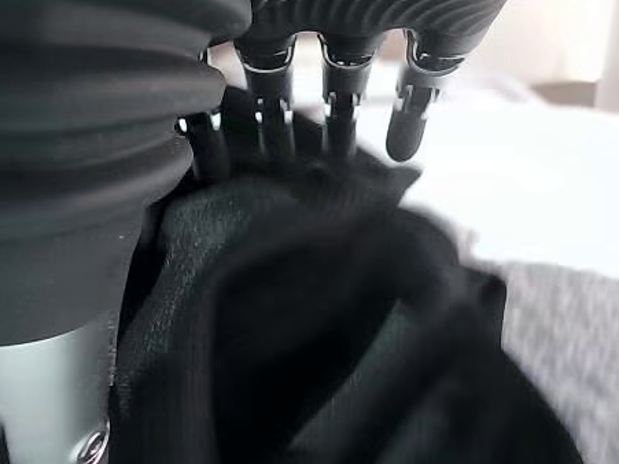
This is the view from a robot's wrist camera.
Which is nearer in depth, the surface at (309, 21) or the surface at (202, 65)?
From the camera's viewpoint, the closer of the surface at (309, 21) and the surface at (202, 65) is the surface at (202, 65).
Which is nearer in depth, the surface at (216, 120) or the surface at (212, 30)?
From the camera's viewpoint, the closer of the surface at (216, 120) and the surface at (212, 30) is the surface at (212, 30).
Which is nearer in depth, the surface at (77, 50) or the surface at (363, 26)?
From the camera's viewpoint, the closer of the surface at (77, 50) and the surface at (363, 26) is the surface at (77, 50).
